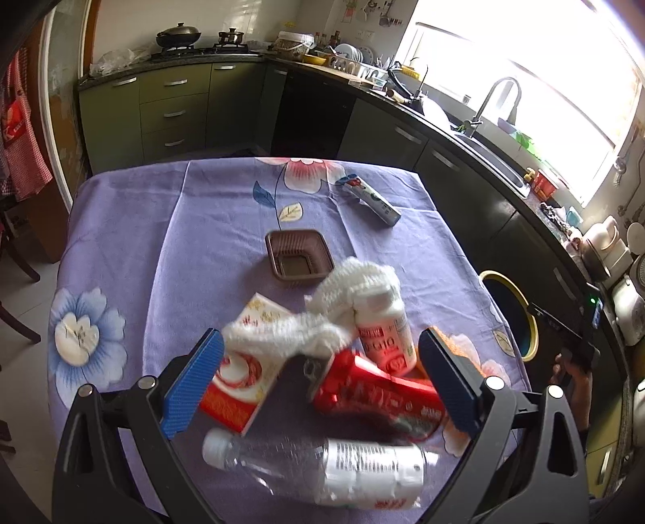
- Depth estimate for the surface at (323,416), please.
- ~19.2 cm
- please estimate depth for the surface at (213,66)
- ~107.5 cm
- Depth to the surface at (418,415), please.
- ~14.9 cm
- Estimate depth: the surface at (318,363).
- ~17.9 cm
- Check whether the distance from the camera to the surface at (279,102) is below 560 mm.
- nope
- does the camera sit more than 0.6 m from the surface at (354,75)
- yep
